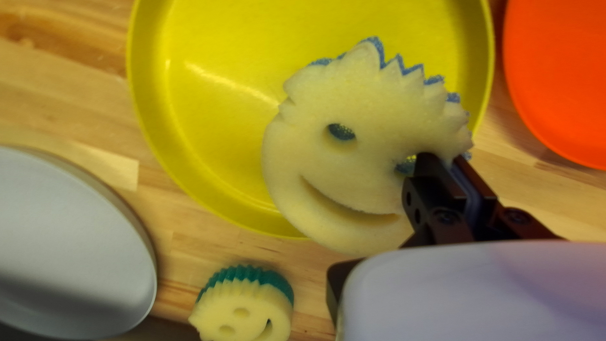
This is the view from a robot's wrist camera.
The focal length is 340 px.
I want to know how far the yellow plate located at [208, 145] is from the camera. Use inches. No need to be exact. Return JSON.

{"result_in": 11}

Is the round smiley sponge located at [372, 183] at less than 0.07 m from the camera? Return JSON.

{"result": false}

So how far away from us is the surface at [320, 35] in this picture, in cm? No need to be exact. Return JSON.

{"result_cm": 23}

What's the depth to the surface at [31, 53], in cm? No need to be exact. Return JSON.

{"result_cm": 26}

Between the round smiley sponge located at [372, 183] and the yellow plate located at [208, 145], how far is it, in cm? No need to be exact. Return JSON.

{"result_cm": 17}

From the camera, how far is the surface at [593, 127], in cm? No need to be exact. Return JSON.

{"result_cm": 25}

